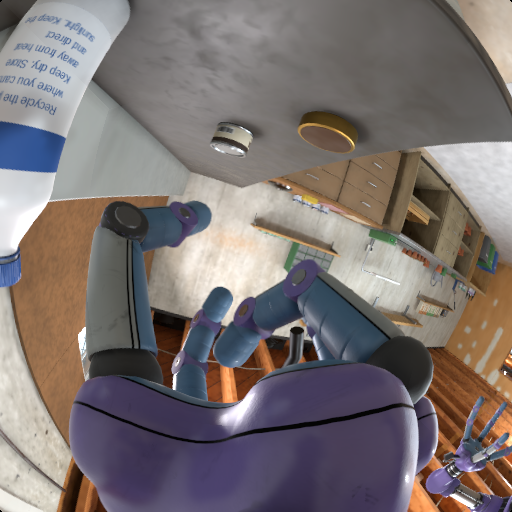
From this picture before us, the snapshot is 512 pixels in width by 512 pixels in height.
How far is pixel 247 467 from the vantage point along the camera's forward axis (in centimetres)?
2.0

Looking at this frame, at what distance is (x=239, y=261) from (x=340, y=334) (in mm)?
1987

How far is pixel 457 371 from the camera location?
252.6 centimetres

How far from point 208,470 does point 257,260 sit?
6.712ft

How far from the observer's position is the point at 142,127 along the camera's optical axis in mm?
470

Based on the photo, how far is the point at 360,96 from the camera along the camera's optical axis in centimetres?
14.4

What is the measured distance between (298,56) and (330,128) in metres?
0.10

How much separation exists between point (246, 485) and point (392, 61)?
0.657ft

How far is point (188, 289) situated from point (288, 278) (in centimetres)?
205.5

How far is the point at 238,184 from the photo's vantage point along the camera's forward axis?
4.966ft

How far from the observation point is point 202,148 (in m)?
0.62

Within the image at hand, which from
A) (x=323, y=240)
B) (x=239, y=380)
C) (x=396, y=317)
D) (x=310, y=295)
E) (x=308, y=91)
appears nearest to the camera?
(x=310, y=295)

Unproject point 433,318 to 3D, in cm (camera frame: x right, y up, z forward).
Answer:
(334.7, -117.9, 302.1)

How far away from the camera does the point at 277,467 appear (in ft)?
0.06

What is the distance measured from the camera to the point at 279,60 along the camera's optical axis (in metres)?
0.13

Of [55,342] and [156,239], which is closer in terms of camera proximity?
[156,239]

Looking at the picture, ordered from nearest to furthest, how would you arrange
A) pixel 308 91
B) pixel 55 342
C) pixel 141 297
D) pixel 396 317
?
pixel 141 297
pixel 308 91
pixel 55 342
pixel 396 317

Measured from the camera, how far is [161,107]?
314mm

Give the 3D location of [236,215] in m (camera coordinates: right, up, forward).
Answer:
(-0.175, 0.363, 1.921)

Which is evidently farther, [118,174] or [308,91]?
[118,174]

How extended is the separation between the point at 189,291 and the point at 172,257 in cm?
37.4

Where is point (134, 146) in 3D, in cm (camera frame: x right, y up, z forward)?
(-33.2, 29.9, 47.7)
